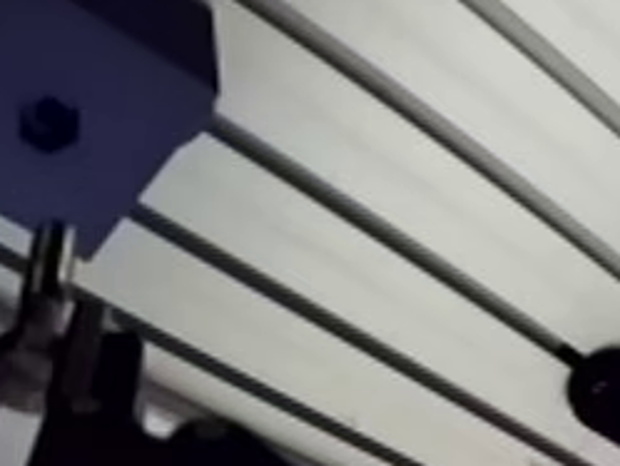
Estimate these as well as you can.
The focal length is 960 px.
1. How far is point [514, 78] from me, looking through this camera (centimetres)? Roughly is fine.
Approximately 37 centimetres.
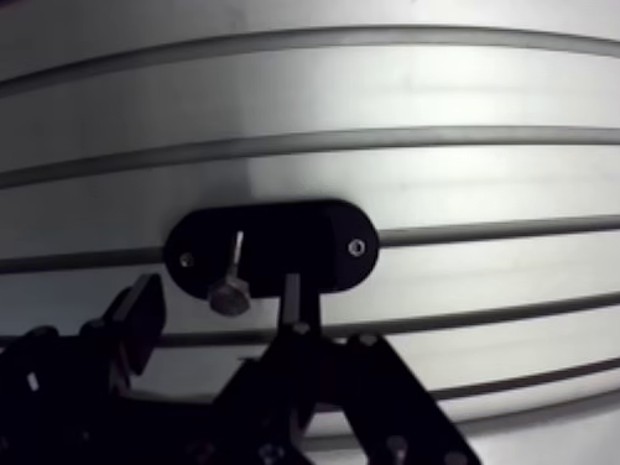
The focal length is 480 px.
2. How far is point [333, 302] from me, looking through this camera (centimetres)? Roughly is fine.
Approximately 24 centimetres.
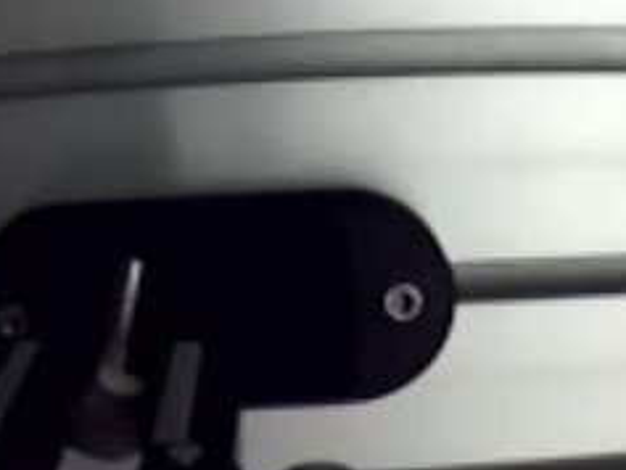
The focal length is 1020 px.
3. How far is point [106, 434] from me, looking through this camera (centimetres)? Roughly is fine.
Approximately 17 centimetres.
